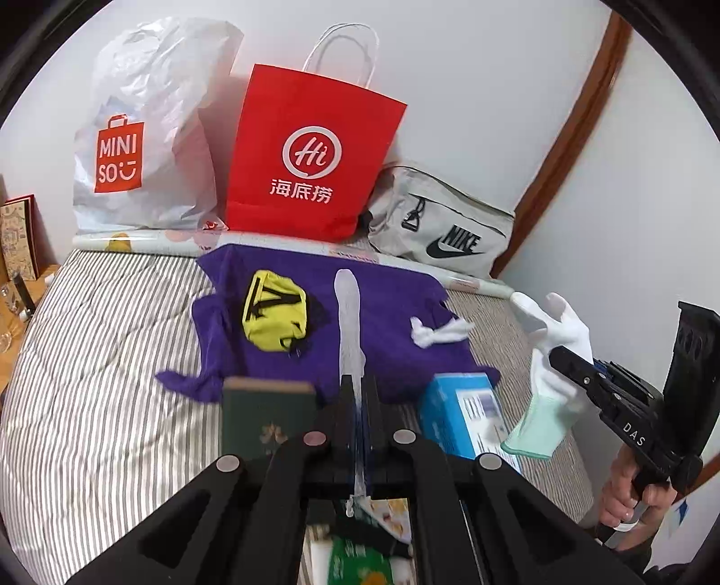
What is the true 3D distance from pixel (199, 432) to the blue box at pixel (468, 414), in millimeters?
around 273 millimeters

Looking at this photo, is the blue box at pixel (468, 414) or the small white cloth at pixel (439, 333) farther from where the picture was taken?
the small white cloth

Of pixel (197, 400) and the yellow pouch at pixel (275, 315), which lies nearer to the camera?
pixel (197, 400)

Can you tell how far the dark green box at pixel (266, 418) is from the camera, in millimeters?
around 191 millimeters

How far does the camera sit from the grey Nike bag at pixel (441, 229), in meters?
around 0.475 meters

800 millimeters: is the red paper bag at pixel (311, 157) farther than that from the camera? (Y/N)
N

